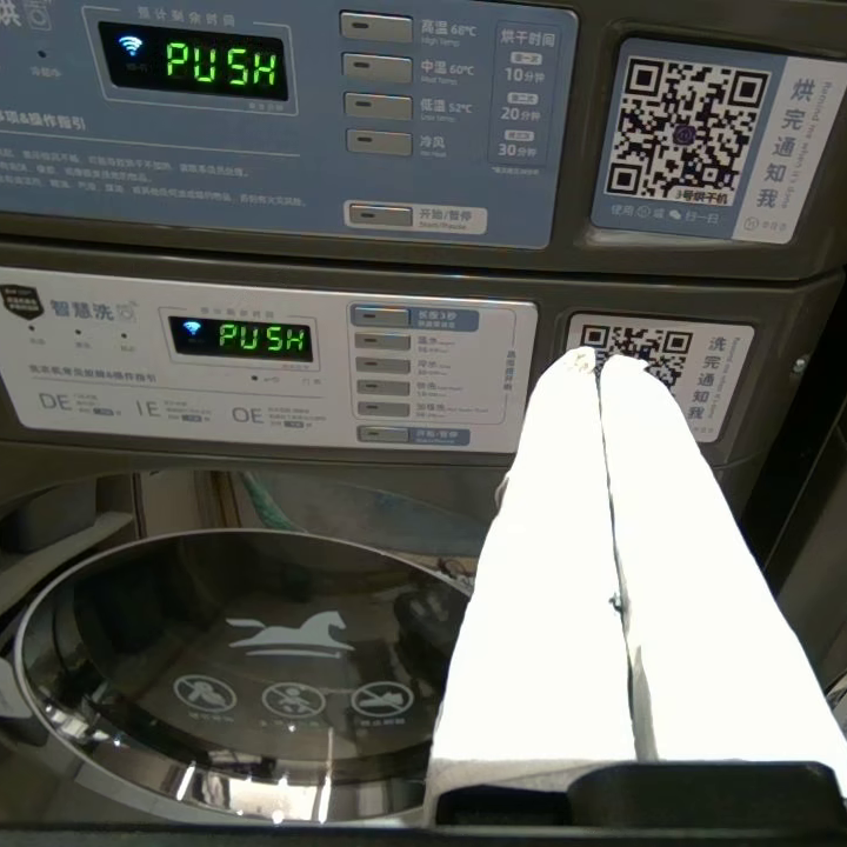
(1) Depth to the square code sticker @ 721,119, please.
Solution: 34 cm
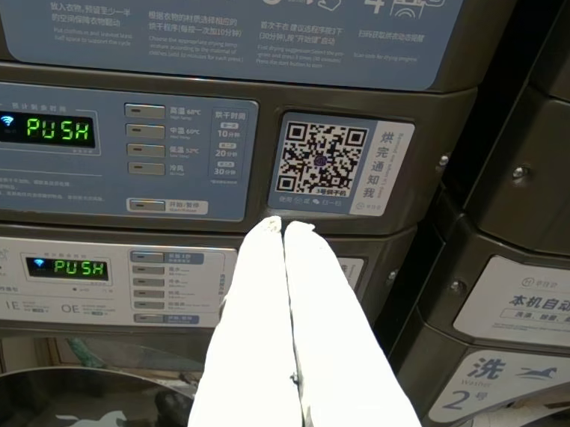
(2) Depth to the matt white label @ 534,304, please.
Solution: 50 cm
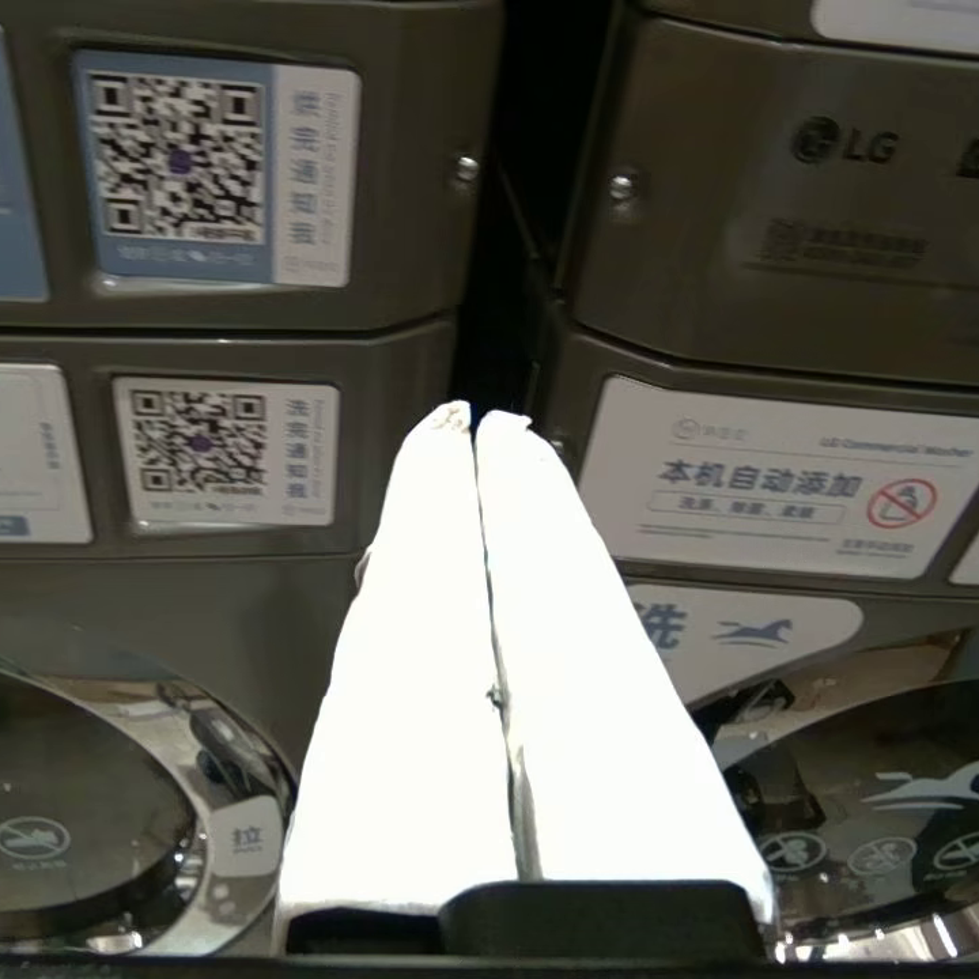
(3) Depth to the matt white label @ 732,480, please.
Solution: 44 cm
